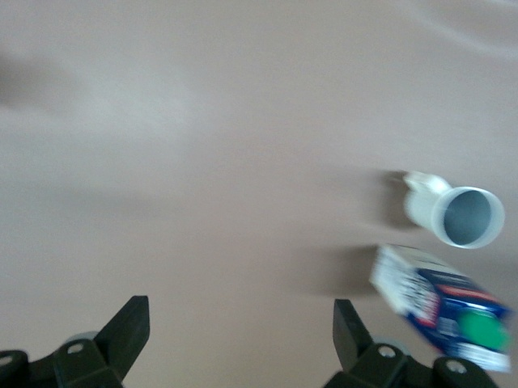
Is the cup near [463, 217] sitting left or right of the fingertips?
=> right
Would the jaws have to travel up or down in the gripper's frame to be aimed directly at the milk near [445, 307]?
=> down
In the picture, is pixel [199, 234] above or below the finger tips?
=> above
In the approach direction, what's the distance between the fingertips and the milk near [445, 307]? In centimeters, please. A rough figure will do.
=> 17
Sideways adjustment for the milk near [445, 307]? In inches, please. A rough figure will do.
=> 8 right
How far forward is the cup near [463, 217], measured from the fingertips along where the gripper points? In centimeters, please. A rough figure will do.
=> 31
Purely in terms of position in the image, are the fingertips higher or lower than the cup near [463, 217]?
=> lower
